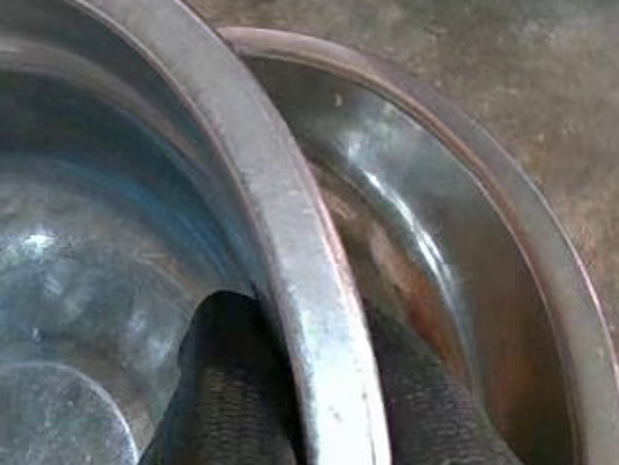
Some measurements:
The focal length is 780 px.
Measured from the camera, point (236, 446) is 6.1 cm away.
Along the optical axis, point (496, 51) lies beyond point (292, 396) by 12.5 cm.
Checking point (432, 95) against point (137, 303), the farther from the camera turns out to be point (432, 95).
The distance between the camera and point (598, 450) comes out to 13.0 cm.
The distance from the camera to point (282, 53) is 15.4 cm.
The distance from point (236, 446) to point (496, 51) is 15.4 cm.
